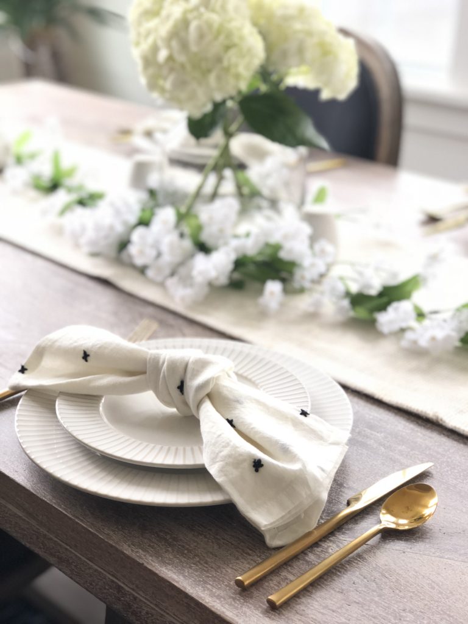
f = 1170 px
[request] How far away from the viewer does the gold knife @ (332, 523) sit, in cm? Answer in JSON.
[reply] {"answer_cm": 85.7}
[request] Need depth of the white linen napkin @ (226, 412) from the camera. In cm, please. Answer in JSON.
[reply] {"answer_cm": 90.1}
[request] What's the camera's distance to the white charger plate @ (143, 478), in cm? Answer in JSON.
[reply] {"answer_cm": 88.0}
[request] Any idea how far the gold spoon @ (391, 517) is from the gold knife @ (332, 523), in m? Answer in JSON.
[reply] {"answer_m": 0.049}
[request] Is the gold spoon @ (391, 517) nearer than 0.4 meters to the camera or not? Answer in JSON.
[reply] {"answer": false}
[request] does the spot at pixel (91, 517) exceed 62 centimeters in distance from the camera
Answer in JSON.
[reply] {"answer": true}
